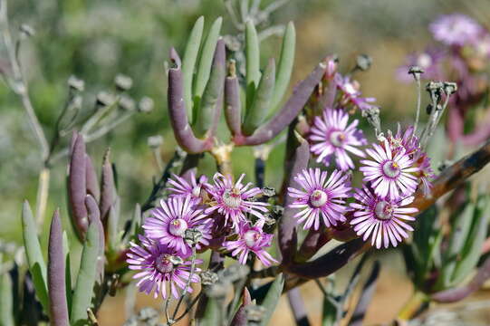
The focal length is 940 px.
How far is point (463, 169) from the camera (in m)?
0.239
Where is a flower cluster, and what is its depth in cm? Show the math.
Pixel: (377, 168)
Edge pixels: (328, 62), (386, 246)
Size in pixels = √((386 − 328)² + (246 − 62)²) = 193 px
Physical size ≈ 4.7 cm
Distance = focal length × physical size ÷ size in pixels = 940 × 4.7 ÷ 193 = 22.9 cm
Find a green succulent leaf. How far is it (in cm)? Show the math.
Pixel: (34, 256)
Edge pixels: (24, 202), (46, 313)
Size in pixels = √((46 − 24)² + (313 − 202)²) = 113 px
Physical size ≈ 2.9 cm
Distance = focal length × physical size ÷ size in pixels = 940 × 2.9 ÷ 113 = 24.1 cm
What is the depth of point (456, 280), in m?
0.296
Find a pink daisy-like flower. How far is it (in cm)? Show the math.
Pixel: (159, 268)
Edge pixels: (129, 251), (191, 288)
Size in pixels = √((191 − 129)² + (288 − 251)²) = 72 px
Physical size ≈ 1.7 cm
Distance = focal length × physical size ÷ size in pixels = 940 × 1.7 ÷ 72 = 22.2 cm
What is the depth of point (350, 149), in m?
0.250
